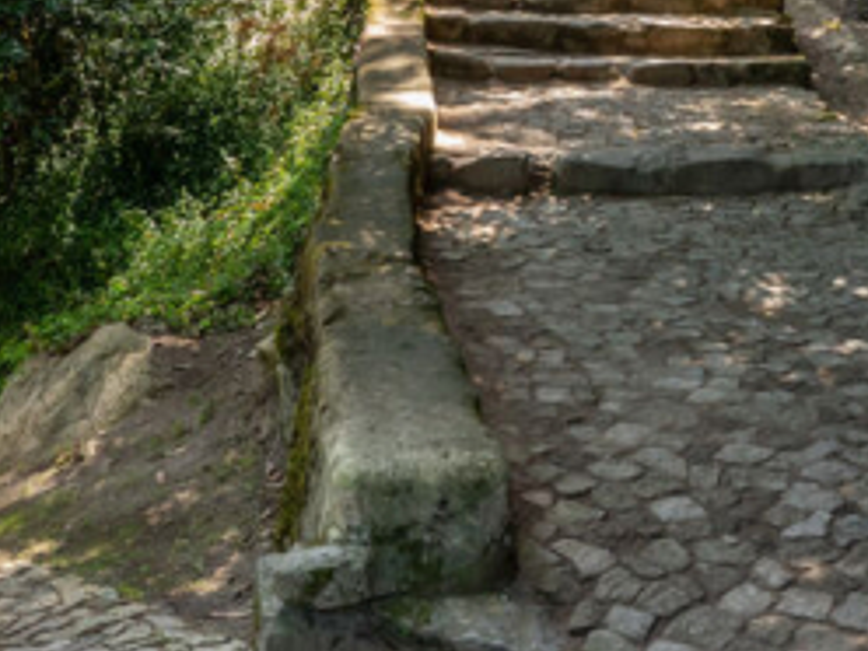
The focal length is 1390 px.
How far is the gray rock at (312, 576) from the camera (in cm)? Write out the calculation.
Edges: (254, 578), (365, 578)
Real size: about 27.0 cm
Size in pixels = 365 - 254 = 111 px
Depth = focal length * real size / size in pixels = 1390 * 27.0 / 111 = 338.1 cm
